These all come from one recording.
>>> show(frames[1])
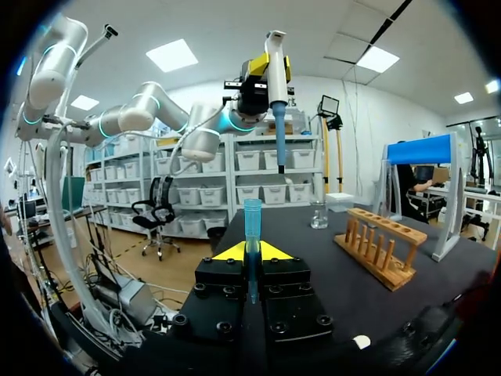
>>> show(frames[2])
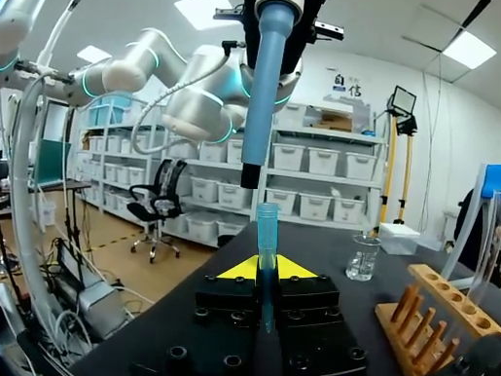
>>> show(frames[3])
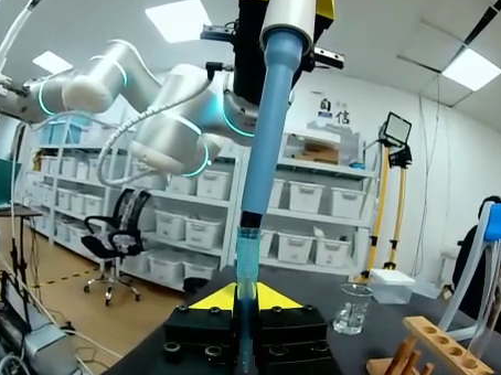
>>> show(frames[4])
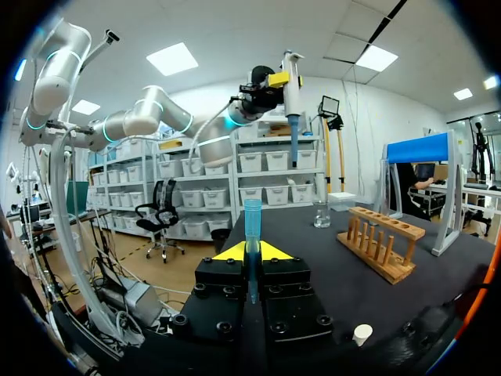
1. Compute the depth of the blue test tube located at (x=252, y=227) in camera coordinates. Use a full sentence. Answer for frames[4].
The photo places the blue test tube located at (x=252, y=227) at a depth of 0.3 ft.
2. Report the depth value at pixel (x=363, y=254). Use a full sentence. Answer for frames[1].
Relative to the camera, pixel (x=363, y=254) sits at a depth of 0.9 ft.
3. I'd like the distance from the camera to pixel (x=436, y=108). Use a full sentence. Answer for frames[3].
From where the picture was taken, pixel (x=436, y=108) is about 7.1 ft away.
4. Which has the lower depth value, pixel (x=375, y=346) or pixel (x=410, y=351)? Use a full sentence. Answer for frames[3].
Looking at pixel (x=375, y=346) and pixel (x=410, y=351), the camera sits closer to pixel (x=410, y=351).
